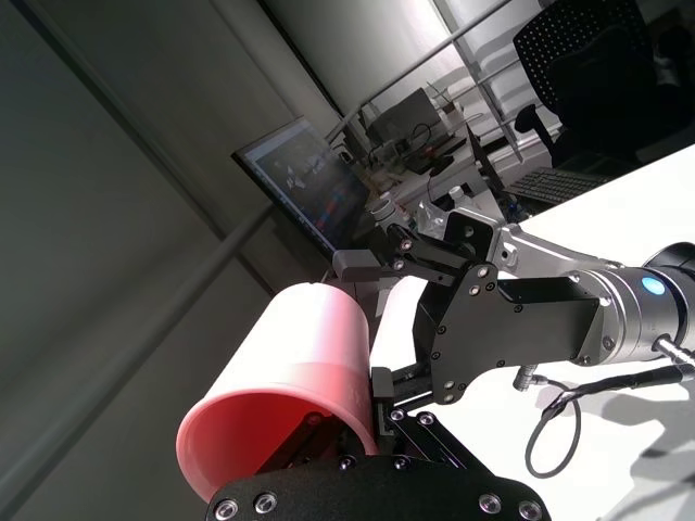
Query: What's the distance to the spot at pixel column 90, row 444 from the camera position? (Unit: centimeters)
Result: 78.2 cm.
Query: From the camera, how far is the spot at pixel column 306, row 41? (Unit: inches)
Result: 111.0 in or so.
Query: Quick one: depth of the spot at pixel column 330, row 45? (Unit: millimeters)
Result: Depth: 2802 mm.
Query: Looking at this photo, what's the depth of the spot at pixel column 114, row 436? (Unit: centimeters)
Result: Somewhere near 82.3 cm.
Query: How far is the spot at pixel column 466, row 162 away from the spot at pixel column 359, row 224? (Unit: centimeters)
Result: roughly 41.2 cm
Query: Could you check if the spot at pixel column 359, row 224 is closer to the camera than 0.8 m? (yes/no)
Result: no
